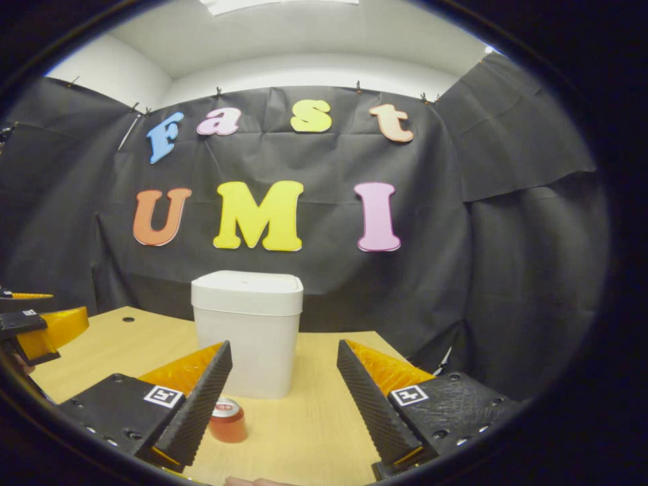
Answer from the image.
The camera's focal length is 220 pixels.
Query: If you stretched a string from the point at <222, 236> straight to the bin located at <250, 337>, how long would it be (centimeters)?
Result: About 58.0 centimeters
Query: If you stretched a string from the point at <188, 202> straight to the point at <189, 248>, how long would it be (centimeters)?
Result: About 23.3 centimeters
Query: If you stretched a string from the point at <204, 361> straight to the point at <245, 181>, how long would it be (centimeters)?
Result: About 85.1 centimeters
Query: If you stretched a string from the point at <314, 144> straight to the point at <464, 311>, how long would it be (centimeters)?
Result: About 106.1 centimeters
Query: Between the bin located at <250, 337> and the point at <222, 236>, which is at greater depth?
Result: The point at <222, 236>
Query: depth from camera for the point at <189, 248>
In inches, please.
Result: About 30.0 inches
